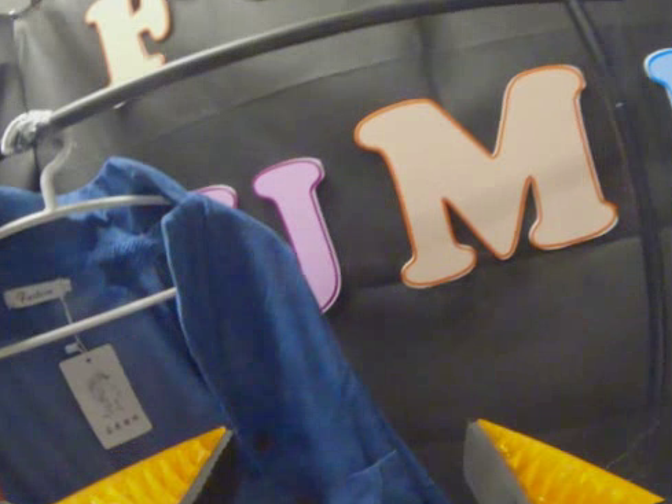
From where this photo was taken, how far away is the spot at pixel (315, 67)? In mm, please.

About 652 mm from the camera.

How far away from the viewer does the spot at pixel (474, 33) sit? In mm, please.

Estimated at 583 mm.

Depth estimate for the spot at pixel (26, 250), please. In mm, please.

287 mm, roughly.

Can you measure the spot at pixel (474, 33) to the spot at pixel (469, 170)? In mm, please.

253 mm or so.

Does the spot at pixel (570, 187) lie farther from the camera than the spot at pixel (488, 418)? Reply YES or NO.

NO

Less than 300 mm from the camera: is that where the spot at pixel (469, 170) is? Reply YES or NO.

NO

